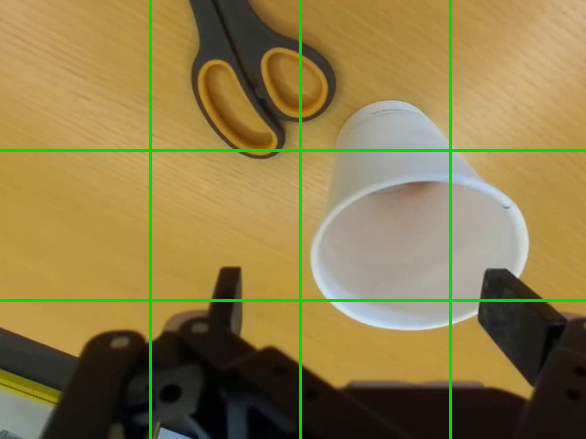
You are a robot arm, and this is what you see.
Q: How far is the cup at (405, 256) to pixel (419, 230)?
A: 2.2 cm
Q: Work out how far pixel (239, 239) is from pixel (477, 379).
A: 25.2 cm
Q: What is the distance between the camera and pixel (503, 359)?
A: 38.5 cm
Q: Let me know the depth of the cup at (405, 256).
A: 24.0 cm
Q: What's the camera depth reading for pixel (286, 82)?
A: 25.4 cm
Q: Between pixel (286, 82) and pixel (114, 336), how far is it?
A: 18.5 cm
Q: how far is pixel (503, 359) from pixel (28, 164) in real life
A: 39.7 cm
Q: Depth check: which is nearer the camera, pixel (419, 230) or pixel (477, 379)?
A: pixel (419, 230)
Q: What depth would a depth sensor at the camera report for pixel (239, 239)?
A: 31.9 cm
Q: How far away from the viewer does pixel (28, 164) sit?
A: 29.1 cm
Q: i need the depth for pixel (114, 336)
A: 10.6 cm
